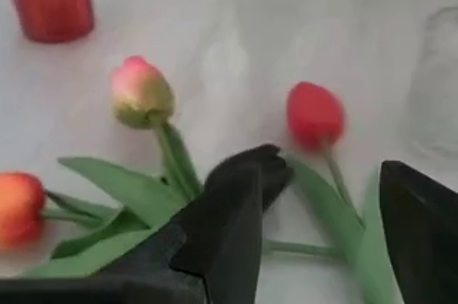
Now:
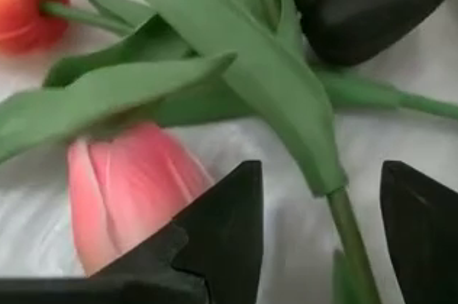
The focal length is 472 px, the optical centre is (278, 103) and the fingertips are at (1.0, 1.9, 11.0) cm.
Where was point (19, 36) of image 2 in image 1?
[18, 233]
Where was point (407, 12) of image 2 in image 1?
[269, 194]
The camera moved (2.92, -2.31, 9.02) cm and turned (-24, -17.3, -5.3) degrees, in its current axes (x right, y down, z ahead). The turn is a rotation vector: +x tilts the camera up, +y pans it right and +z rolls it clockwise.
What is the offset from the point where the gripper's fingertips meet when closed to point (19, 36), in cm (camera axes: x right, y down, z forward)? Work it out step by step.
In image 1: (18, 233)
Lens distortion: small
Corrected for the turn = (18, 233) rotated by (24, 17.3, 5.3) degrees = (185, 12)
Parallax in x = 185 − 19 = 166 px
Pixels from centre = 185 − 278 = -93 px
Depth = (focal length × move right − pixels from centre × move ahead) / parallax = (472 × 2.92 − (-93) × 9.02) / 166 = (1378.24 − (-838.86)) / 166 = 2217.1 / 166 = 13.4 cm
Right of the camera = (x − centre x) × depth / focal length = (19 − 278) × 13.4 / 472 = -7.4 cm
Down from the camera = (y − centre y) × depth / focal length = (36 − 103) × 13.4 / 472 = -1.9 cm
From the fingertips = (right, down, depth) − fingertips = (-7.4, -1.9, 13.4) − (1.0, 1.9, 11.0) = (-8.4, -3.8, 2.4) cm
Between the fingers? no
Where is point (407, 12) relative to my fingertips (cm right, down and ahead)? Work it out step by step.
In image 1: (269, 194)
Lens distortion: small, but the parallax is too slight for a reliable depth
Estimated depth ≈ 12.4 cm
Right of the camera = (x − centre x) × depth / focal length = (407 − 278) × 12.4 / 472 = 3.4 cm
Down from the camera = (y − centre y) × depth / focal length = (12 − 103) × 12.4 / 472 = -2.4 cm
From the fingertips = (right, down, depth) − fingertips = (3.4, -2.4, 12.4) − (1.0, 1.9, 11.0) = (2.4, -4.3, 1.4) cm
Between the fingers? no
